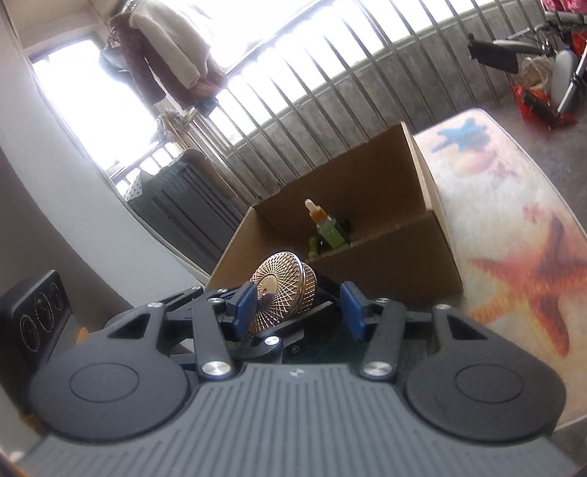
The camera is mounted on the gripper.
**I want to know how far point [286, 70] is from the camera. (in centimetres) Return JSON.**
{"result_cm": 156.8}

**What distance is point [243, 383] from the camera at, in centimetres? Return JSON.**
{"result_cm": 5.1}

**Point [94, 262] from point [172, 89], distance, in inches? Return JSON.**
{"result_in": 37.1}

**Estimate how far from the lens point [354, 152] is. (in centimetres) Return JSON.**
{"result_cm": 40.7}

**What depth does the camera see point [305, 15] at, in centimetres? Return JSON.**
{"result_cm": 125.4}

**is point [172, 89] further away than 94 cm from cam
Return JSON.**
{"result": true}

